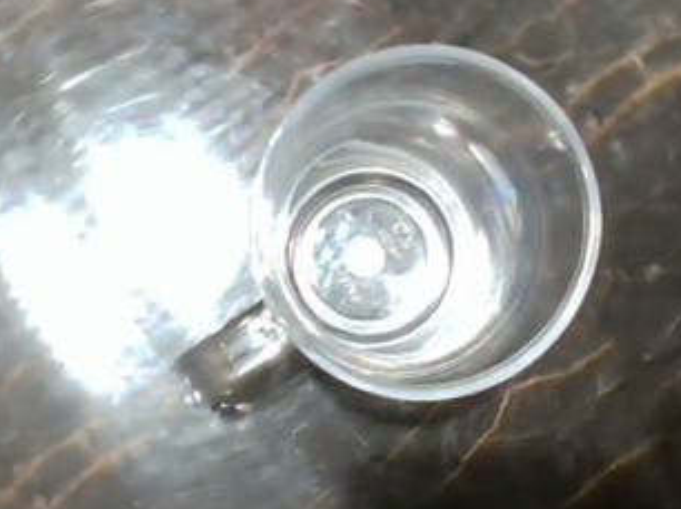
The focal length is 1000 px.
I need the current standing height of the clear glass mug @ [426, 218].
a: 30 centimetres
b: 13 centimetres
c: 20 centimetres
b
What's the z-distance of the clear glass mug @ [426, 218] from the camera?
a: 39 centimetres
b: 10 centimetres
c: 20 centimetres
a
